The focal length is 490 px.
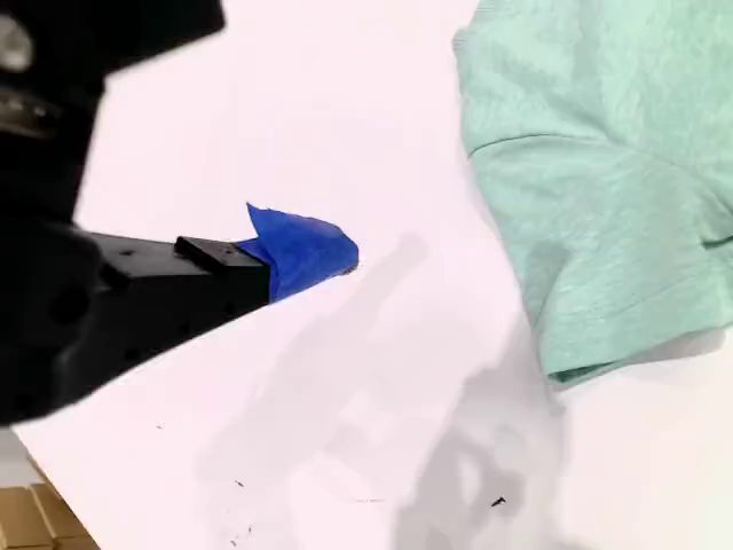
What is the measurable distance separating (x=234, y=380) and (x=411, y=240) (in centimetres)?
12.6

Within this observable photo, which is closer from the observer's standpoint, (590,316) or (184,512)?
(590,316)

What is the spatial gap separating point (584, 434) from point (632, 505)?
1.9 centimetres

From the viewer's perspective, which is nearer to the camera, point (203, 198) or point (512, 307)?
point (512, 307)

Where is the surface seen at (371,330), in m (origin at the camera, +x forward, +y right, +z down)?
(0.186, -0.008, 0.028)

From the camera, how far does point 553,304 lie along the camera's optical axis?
133mm

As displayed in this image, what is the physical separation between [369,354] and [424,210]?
0.206ft

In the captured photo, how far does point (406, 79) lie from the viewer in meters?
0.20

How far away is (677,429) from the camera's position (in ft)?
0.39

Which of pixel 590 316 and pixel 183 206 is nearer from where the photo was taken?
pixel 590 316

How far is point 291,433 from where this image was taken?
206 millimetres

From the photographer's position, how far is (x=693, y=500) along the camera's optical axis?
0.375 feet

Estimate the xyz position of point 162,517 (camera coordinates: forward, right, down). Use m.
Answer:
(0.264, -0.120, 0.145)

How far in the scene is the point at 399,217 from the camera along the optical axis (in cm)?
18.7

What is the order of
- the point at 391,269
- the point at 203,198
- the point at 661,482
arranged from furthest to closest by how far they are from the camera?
the point at 203,198 > the point at 391,269 > the point at 661,482

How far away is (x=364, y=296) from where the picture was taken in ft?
0.63

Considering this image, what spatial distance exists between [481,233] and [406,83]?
0.08m

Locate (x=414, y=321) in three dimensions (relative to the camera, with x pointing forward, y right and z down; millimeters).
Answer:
(174, 8, 22)

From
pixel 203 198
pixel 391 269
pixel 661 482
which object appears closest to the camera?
pixel 661 482

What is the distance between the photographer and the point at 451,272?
0.17 m

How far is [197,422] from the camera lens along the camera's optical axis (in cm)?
25.5

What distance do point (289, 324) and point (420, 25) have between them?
0.15 m

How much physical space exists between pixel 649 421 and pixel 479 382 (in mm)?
47
